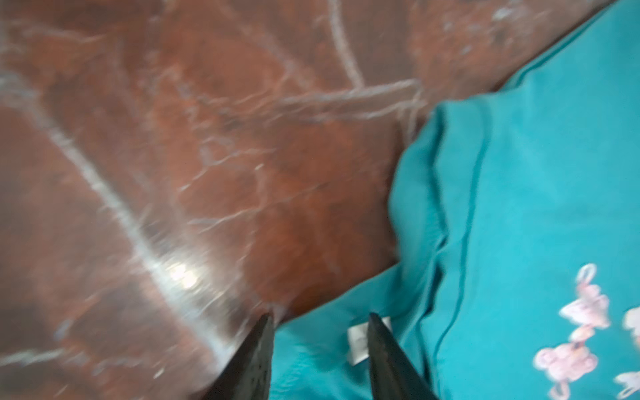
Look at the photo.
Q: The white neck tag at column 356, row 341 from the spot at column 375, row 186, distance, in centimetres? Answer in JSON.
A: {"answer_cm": 6.5}
